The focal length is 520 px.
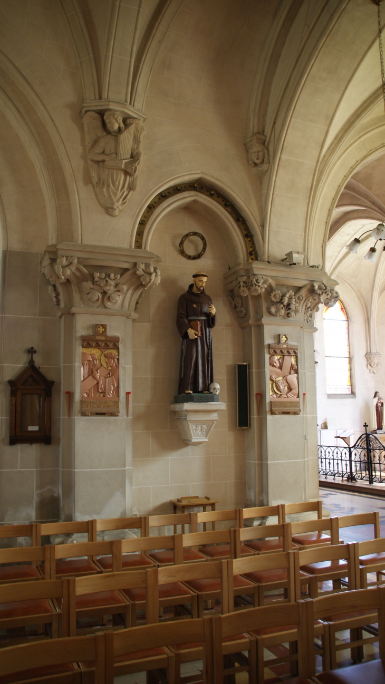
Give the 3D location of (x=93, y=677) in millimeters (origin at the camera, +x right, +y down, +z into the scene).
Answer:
(-514, 1748, 2709)

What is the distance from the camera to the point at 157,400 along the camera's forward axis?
284 inches

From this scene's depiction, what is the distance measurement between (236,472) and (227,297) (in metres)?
2.61

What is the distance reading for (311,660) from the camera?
101 inches

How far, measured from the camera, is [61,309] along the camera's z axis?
259 inches

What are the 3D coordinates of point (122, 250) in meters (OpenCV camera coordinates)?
(-0.89, -1.17, 6.61)

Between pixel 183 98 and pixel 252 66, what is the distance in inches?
45.8

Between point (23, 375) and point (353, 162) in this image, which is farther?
point (353, 162)

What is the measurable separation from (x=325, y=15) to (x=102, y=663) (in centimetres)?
732

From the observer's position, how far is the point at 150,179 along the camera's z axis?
7090 millimetres

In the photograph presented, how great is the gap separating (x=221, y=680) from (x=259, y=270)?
578cm

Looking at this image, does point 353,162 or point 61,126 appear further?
point 353,162

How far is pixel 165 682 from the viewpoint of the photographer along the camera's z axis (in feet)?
9.91

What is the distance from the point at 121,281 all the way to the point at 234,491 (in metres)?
3.41

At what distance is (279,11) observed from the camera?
7.12 m

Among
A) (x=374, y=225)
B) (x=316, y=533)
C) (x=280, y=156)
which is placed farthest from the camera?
(x=374, y=225)

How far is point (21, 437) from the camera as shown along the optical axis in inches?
249

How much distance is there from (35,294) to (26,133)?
2019mm

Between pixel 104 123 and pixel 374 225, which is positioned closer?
pixel 104 123

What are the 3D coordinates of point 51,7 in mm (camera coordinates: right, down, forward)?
(-1729, -4107, 6383)

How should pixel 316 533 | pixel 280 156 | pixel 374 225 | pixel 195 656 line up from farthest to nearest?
pixel 374 225 → pixel 280 156 → pixel 316 533 → pixel 195 656

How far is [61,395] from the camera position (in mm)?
6594

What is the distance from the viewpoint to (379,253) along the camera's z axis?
17.7 metres
